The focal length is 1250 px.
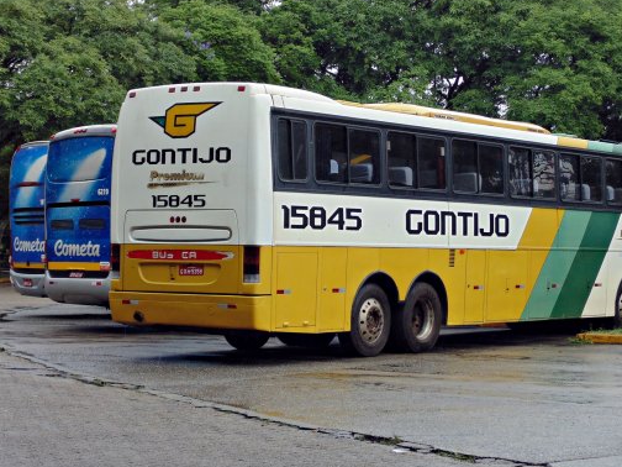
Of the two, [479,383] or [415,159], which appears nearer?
[479,383]

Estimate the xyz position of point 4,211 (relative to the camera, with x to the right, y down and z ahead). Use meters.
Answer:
(-12.64, -0.89, 51.92)

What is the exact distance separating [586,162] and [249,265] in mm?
8517

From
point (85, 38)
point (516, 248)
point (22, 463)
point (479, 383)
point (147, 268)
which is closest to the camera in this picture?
point (22, 463)

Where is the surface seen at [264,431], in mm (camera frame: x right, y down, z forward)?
(-351, 1502, 9503)

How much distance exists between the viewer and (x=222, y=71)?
134ft

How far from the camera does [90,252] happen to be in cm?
2128

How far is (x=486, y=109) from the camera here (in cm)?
4394

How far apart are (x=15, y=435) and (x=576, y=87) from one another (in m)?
35.4

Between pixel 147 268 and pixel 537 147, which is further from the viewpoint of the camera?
pixel 537 147

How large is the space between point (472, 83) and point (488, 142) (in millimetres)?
27874

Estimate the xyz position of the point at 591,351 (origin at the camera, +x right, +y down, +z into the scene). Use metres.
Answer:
(4.04, 1.70, 17.95)

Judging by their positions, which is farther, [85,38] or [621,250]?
[85,38]

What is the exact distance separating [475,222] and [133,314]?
5.49m

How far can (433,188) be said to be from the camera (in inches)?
696

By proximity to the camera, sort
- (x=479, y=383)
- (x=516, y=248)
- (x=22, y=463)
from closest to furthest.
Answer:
(x=22, y=463) → (x=479, y=383) → (x=516, y=248)

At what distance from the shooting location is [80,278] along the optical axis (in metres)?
21.3

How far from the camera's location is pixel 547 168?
20.2 meters

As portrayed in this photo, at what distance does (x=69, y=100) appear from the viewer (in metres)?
35.4

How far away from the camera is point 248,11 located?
150ft

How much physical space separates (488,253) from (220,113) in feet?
17.8

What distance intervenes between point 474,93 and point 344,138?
95.7 ft

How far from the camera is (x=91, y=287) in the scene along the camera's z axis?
69.4 ft
